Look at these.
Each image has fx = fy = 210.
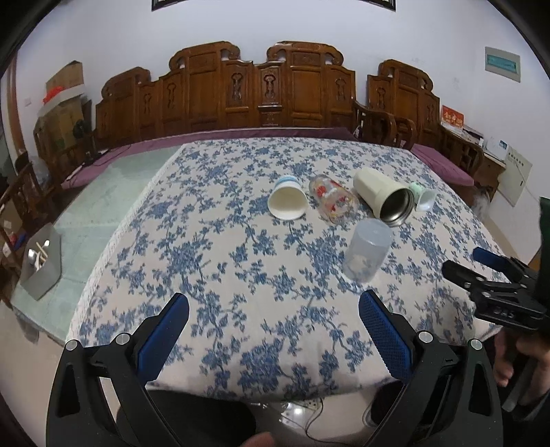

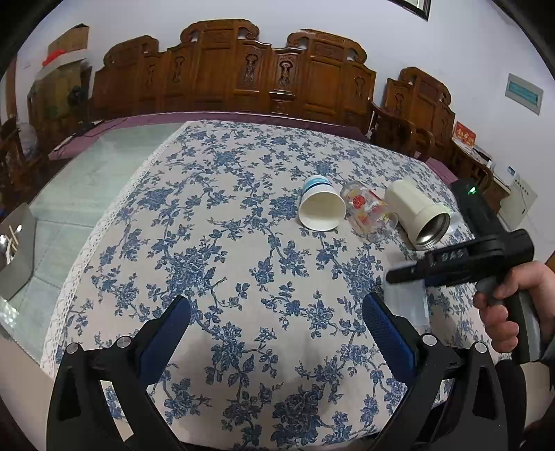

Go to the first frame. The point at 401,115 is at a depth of 122.0 cm.
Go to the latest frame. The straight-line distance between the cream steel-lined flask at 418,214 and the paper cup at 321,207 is 17.6 cm.
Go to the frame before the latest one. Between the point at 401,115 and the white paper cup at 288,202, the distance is 152.2 cm.
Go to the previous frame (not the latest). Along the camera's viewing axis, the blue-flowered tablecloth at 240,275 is 30.5 cm out.
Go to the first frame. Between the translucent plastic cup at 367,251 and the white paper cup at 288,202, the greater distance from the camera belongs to the white paper cup.
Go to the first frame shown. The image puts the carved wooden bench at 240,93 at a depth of 119.1 cm.
